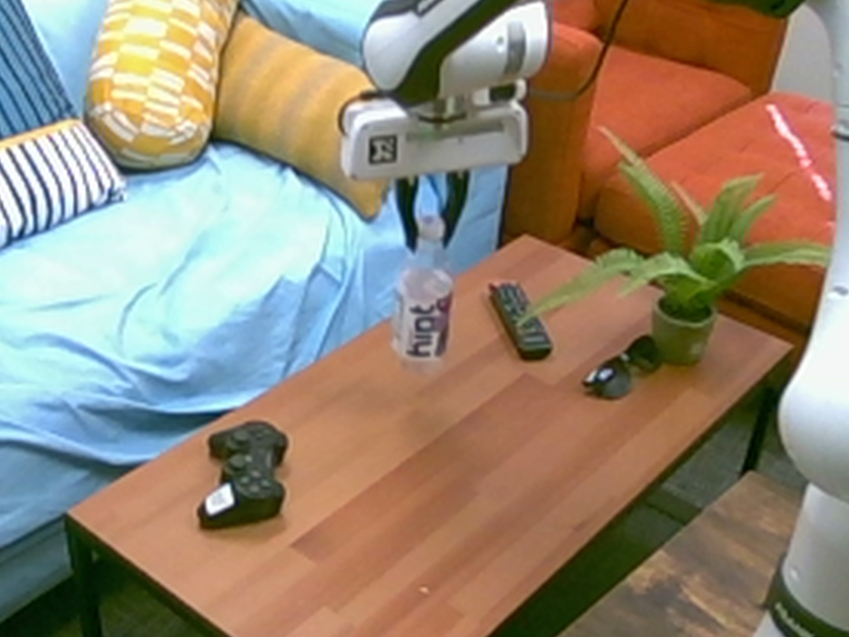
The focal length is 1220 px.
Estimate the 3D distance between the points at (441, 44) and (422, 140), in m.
0.242
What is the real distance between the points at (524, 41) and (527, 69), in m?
0.034
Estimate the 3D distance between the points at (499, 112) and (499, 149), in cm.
4.3
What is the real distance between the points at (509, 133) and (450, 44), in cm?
28.3
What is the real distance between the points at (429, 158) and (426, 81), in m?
0.214
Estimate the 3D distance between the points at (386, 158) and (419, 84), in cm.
19.8
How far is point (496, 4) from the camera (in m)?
0.962
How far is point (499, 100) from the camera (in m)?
1.243
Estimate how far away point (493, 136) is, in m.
1.283
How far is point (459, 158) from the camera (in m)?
1.287
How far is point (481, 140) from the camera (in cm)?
128.1
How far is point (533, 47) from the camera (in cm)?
110.9
